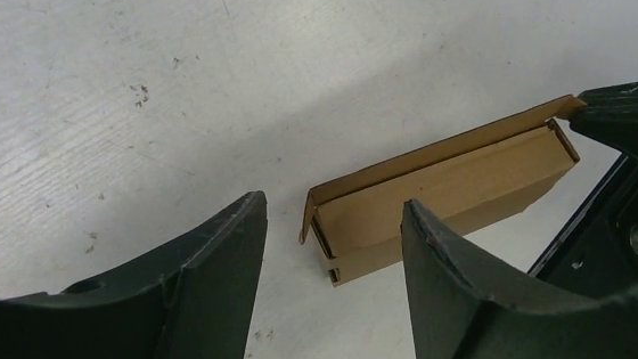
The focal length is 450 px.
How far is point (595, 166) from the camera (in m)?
0.409
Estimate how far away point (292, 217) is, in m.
0.266
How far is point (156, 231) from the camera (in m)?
0.230
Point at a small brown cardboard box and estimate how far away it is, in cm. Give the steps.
Position in the image: (480, 177)
Edge pixels: (314, 240), (567, 139)
Apparent size = sqrt((567 - 314)**2 + (240 - 139)**2) = 272 px
Real size ~ 13.6 cm
Depth = focal length * real size / apparent size = 450 * 13.6 / 272 = 22.5 cm
